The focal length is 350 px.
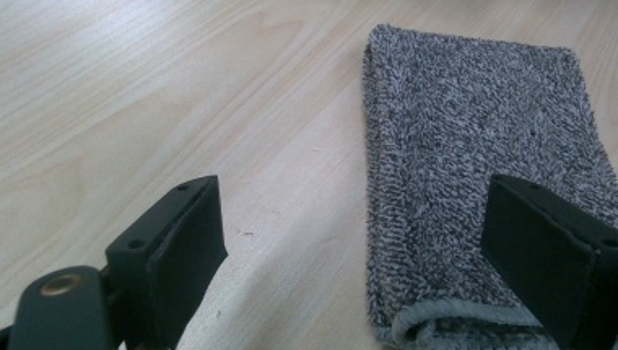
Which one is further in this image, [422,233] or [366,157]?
[366,157]

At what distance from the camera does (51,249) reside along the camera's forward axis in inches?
5.51

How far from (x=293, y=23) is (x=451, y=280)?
159mm

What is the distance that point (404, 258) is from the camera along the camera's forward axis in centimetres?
11.3

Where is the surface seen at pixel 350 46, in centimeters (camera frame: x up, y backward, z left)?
(7.1, -19.5, -2.3)

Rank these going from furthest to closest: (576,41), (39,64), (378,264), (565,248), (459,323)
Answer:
1. (576,41)
2. (39,64)
3. (378,264)
4. (459,323)
5. (565,248)

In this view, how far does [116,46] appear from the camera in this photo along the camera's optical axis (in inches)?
7.35

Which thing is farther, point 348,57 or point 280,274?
point 348,57

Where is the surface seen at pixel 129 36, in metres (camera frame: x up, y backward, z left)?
(0.074, -0.190, 0.096)

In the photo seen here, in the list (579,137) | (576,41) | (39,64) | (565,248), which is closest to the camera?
(565,248)

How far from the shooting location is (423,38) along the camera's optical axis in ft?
0.551

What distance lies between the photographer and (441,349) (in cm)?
11.0

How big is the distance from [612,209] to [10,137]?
0.852 ft

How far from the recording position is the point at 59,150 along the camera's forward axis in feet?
0.521

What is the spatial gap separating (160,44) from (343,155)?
0.379ft

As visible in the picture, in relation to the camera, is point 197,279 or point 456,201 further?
point 456,201

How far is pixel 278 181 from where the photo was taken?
15.7cm

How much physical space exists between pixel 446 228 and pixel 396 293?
36 mm

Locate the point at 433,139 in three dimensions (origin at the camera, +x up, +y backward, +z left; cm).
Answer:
(1.5, -15.0, -5.3)

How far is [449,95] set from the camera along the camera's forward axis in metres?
0.158

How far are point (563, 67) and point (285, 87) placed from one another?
5.57 inches

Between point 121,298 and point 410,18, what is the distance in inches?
8.06

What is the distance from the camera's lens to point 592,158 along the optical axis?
152 mm
